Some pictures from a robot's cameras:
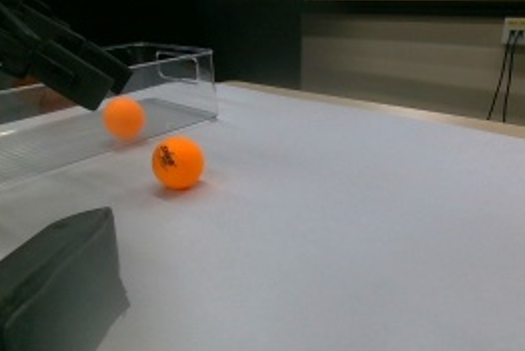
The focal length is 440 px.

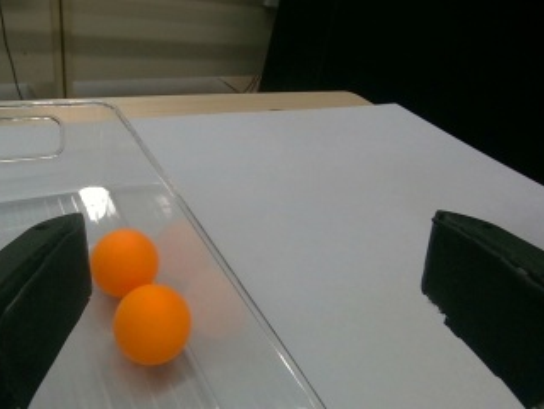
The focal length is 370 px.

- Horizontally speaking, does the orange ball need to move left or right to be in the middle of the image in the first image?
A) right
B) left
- A) right
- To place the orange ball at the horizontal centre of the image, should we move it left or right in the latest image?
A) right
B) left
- A) right
